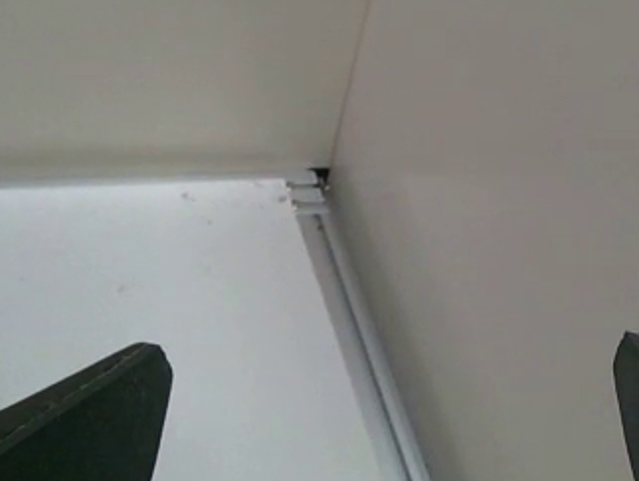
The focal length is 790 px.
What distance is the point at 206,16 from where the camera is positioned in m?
0.742

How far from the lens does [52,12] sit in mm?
704

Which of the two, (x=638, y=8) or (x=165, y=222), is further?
(x=165, y=222)

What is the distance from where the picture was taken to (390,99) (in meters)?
0.742

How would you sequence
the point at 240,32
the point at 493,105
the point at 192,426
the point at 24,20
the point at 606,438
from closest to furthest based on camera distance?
the point at 606,438
the point at 493,105
the point at 192,426
the point at 24,20
the point at 240,32

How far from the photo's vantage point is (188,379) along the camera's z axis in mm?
689

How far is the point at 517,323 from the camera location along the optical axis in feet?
1.840

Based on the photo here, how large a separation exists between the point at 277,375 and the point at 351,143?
0.899ft

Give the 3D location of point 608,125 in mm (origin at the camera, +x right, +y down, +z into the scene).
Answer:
(171, -68, 447)

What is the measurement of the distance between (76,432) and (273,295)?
653 millimetres

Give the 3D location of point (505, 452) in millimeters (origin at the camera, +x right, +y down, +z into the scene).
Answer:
(143, 163, 586)

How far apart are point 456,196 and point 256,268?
23.9cm

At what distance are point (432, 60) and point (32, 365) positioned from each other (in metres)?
0.417

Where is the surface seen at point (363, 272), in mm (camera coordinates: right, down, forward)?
(46, 33, 811)

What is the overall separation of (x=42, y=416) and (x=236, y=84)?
2.357ft

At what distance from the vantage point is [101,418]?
0.124 metres

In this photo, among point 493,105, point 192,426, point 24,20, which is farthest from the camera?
point 24,20

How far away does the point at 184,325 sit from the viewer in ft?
2.381

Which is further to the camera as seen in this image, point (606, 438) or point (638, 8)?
point (606, 438)

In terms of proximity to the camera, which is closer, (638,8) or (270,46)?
(638,8)

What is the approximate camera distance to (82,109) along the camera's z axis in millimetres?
782

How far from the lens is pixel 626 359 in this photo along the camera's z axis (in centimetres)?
13.7

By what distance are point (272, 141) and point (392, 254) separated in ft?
0.660
